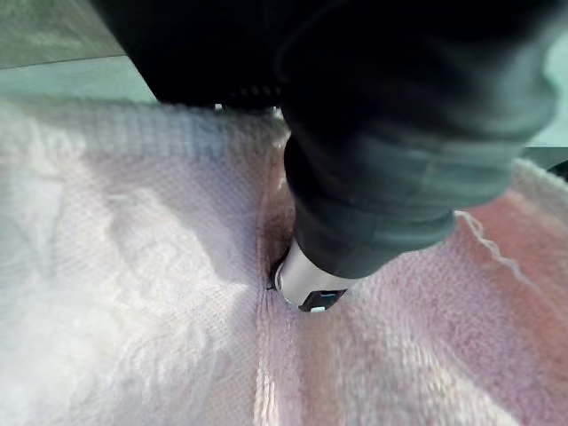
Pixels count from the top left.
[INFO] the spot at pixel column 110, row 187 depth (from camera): 0.121 metres
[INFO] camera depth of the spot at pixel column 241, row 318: 0.125 metres
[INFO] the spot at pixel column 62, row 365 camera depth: 0.119 metres
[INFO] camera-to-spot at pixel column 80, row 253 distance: 0.121 metres
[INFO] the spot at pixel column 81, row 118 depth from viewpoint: 0.114 metres
